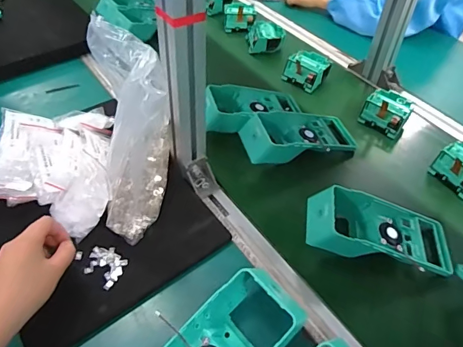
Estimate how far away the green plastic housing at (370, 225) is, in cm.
52.6
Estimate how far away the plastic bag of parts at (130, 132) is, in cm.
48.8
